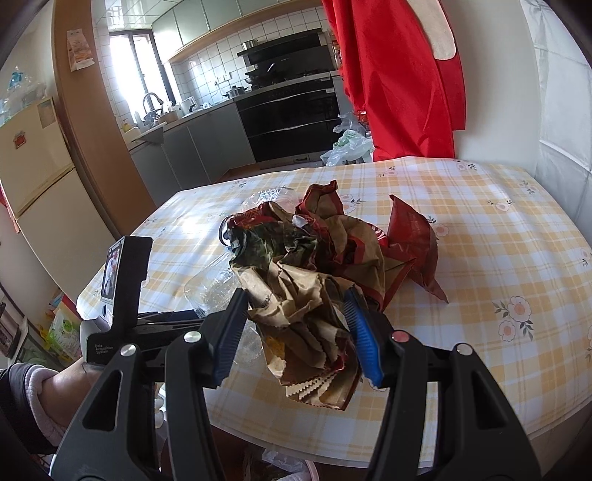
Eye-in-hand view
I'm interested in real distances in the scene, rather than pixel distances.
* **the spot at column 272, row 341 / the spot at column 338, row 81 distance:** 75 in
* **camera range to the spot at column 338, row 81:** 58 in
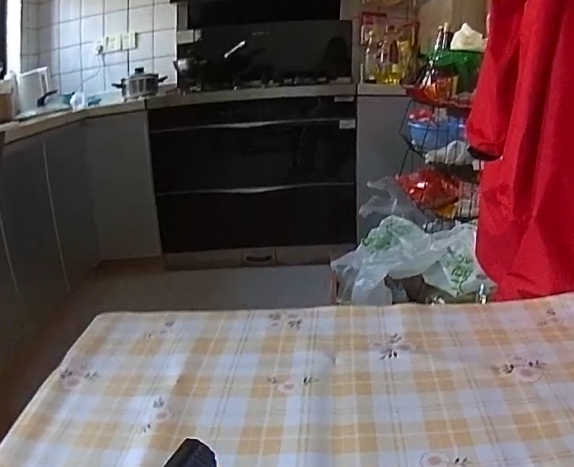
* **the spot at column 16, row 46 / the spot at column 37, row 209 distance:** 51 in
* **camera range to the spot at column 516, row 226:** 34 in
